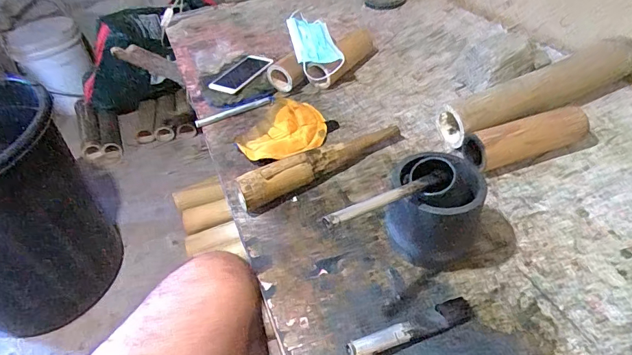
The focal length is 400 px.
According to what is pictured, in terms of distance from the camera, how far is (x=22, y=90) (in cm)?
96.6

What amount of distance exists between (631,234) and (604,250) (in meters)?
0.050

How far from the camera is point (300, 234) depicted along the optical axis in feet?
1.768

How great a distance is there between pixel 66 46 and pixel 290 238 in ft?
4.874

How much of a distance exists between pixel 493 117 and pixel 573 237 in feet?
0.684

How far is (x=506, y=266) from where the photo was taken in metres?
0.484

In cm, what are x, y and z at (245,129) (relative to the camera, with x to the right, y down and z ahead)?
(-12.3, -8.4, 69.6)

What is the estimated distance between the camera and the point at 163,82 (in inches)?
59.35

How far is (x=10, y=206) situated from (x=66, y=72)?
883 millimetres

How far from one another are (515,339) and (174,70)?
982 mm

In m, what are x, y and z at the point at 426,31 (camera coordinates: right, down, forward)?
(0.262, -0.350, 0.952)

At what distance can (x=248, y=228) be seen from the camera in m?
0.553

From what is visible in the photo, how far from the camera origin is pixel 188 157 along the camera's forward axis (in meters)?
1.467

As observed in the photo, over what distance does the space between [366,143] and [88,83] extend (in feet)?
4.622

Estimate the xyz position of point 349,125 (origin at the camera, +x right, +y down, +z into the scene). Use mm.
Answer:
(60, -93, 711)

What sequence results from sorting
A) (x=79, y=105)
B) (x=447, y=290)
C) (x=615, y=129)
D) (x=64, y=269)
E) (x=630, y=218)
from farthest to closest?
(x=79, y=105) > (x=64, y=269) > (x=615, y=129) > (x=630, y=218) > (x=447, y=290)

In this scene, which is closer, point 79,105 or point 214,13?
point 214,13

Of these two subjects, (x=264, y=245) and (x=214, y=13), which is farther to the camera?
(x=214, y=13)

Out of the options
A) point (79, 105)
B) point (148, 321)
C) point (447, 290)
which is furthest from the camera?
point (79, 105)

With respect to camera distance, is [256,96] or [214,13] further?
[214,13]

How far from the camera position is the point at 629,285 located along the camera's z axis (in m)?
0.455

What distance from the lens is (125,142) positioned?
1521mm

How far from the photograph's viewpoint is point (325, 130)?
69.2 centimetres
